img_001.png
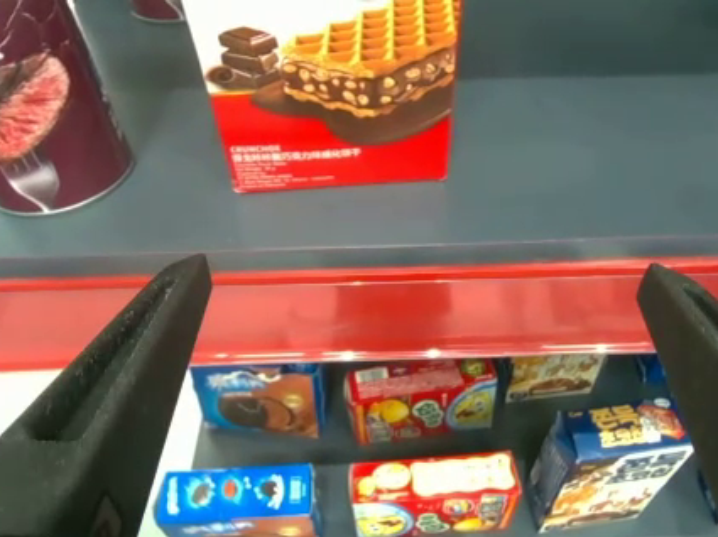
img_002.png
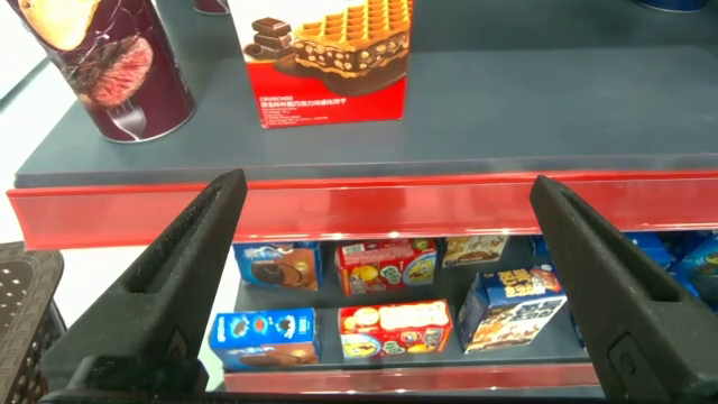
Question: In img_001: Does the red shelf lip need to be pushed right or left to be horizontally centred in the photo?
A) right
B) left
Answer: B

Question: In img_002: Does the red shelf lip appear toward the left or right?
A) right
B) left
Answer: A

